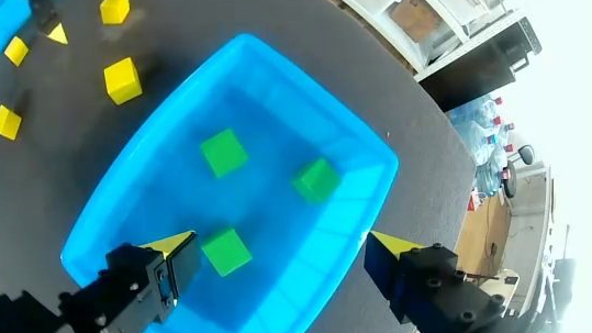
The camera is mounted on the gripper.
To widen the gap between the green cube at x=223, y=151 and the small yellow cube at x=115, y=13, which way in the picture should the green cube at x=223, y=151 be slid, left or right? right
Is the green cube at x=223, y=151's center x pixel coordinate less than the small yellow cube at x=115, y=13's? no
